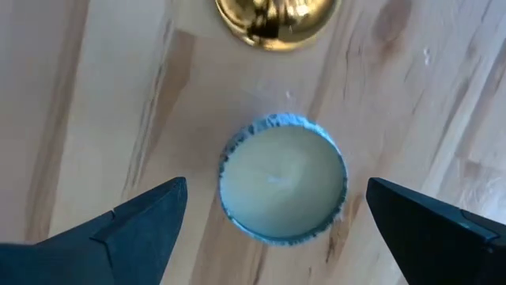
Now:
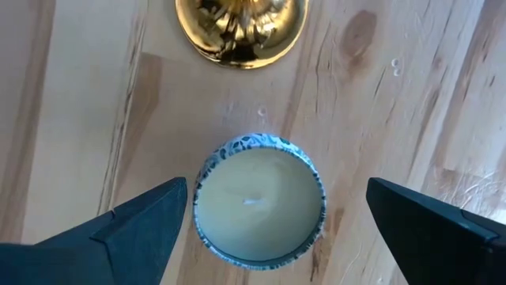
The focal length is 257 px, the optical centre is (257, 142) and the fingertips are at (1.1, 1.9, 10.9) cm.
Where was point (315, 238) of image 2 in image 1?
[334, 218]
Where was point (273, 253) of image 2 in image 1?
[292, 231]
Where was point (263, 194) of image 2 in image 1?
[287, 173]
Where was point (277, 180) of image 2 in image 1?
[302, 160]
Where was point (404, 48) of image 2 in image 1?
[437, 36]
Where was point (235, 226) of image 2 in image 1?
[257, 201]
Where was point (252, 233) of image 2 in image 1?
[273, 210]
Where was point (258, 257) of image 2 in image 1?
[278, 234]
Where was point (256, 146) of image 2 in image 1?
[284, 123]
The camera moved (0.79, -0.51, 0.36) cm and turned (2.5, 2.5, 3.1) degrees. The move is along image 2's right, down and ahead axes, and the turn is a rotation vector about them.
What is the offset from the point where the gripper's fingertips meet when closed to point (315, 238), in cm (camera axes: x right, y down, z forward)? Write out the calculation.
Match in image 1: (334, 218)
Lens distortion: small
Corrected for the turn = (334, 218) rotated by (-2.5, -2.5, -3.1) degrees = (327, 225)
Shift in y = 225 − 238 = -13 px
Pixels from centre = 225 − 142 = 83 px
Depth = (focal length × move down − pixels from centre × move ahead) / shift = (257 × (-0.51) − 83 × 0.36) / (-13) = (-131.07 − 29.88) / (-13) = -160.95 / (-13) = 12.4 cm
Right of the camera = (x − centre x) × depth / focal length = (315 − 257) × 12.4 / 257 = 2.8 cm
Down from the camera = (y − centre y) × depth / focal length = (238 − 142) × 12.4 / 257 = 4.6 cm
Offset = (right, down, depth) − fingertips = (2.8, 4.6, 12.4) − (1.1, 1.9, 10.9) = (1.7, 2.7, 1.5) cm
If I closed now, would that point be between the fingertips? no
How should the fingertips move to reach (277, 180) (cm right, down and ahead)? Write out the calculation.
Match in image 1: (302, 160)
Lens distortion: small
Corrected for the turn = (302, 160) rotated by (-2.5, -2.5, -3.1) degrees = (292, 169)
Shift in x = 292 − 277 = 15 px
Pixels from centre = 292 − 257 = 35 px
Depth = (focal length × move right − pixels from centre × move ahead) / shift = (257 × 0.79 − 35 × 0.36) / 15 = (203.03 − 12.6) / 15 = 190.43 / 15 = 12.7 cm
Right of the camera = (x − centre x) × depth / focal length = (277 − 257) × 12.7 / 257 = 1.0 cm
Down from the camera = (y − centre y) × depth / focal length = (180 − 142) × 12.7 / 257 = 1.9 cm
Offset = (right, down, depth) − fingertips = (1.0, 1.9, 12.7) − (1.1, 1.9, 10.9) = (-0.1, 0.0, 1.8) cm
If I closed now, would that point be between the fingertips? no
